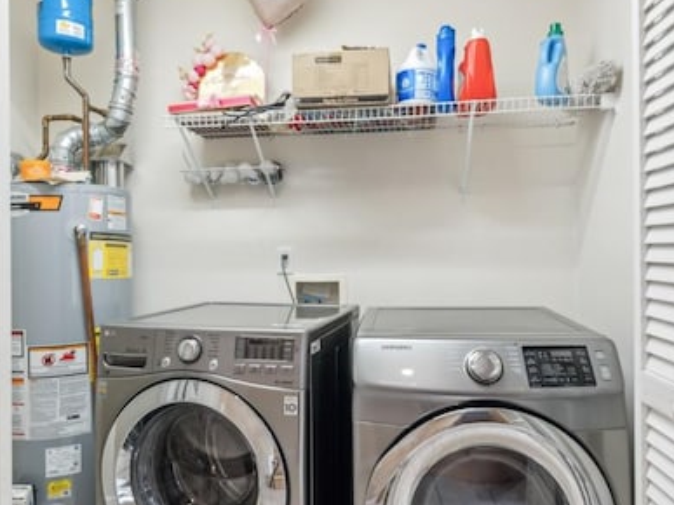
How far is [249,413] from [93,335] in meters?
0.87

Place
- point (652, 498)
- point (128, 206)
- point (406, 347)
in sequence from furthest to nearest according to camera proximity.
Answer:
point (128, 206) → point (406, 347) → point (652, 498)

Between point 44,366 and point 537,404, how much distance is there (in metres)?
1.67

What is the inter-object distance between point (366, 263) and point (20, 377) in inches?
55.9

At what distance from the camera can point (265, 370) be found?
150 centimetres

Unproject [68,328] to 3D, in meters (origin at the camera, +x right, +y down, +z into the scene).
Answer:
(-1.00, 0.28, 1.95)

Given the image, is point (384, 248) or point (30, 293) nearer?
point (30, 293)

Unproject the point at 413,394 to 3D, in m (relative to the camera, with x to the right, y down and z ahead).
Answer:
(0.20, 0.38, 1.40)

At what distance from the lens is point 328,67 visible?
1976mm

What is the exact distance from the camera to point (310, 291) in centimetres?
239

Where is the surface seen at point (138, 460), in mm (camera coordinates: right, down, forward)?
(-617, 649, 1620)

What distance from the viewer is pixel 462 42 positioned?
2.30m

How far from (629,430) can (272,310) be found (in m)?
1.24

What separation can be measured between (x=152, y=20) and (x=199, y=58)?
50 centimetres

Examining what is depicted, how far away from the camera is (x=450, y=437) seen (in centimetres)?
138

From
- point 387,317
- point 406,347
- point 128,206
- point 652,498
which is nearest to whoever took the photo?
point 652,498

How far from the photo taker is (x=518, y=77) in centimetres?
227

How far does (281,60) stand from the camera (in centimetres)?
242

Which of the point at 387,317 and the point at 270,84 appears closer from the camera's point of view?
the point at 387,317

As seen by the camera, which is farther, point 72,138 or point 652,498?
point 72,138

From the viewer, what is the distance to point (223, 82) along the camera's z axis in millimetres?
2161

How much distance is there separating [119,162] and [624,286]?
2.11m

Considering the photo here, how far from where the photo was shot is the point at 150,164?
2513 mm
